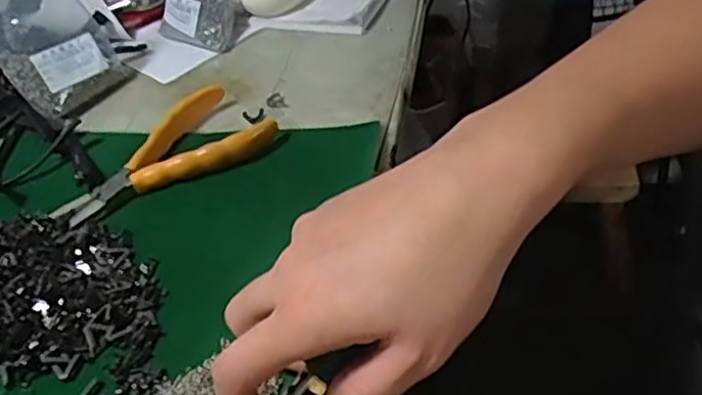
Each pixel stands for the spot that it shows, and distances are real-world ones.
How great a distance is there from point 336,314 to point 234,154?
21.0 cm

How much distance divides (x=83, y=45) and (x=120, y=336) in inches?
10.80

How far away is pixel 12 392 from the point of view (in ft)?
1.06

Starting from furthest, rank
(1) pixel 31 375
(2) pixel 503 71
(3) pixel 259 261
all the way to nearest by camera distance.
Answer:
1. (2) pixel 503 71
2. (3) pixel 259 261
3. (1) pixel 31 375

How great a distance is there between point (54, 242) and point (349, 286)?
0.23m

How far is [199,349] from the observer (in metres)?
0.33

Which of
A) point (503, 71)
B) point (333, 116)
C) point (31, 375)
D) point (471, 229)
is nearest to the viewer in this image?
point (471, 229)

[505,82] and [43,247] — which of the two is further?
[505,82]

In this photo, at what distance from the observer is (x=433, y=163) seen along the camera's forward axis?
0.818 feet

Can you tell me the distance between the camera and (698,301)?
3.763ft

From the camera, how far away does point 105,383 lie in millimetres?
320

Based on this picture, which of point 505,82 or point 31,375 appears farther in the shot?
point 505,82

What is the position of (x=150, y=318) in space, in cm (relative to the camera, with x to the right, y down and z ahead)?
(-10.3, 6.2, 34.6)

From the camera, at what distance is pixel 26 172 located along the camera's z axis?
457 mm

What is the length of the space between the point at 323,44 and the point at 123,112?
0.548 ft

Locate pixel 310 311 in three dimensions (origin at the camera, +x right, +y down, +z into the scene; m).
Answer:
(-0.015, 0.042, 0.247)

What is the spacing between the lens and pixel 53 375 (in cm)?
32.8

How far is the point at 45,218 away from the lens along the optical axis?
0.41m

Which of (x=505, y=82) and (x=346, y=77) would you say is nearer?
(x=346, y=77)

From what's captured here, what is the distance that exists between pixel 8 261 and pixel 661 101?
334 mm

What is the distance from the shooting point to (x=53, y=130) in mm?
488

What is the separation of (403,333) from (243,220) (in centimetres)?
18.6

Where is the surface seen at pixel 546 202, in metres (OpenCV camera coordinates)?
(0.070, 0.002, 0.242)
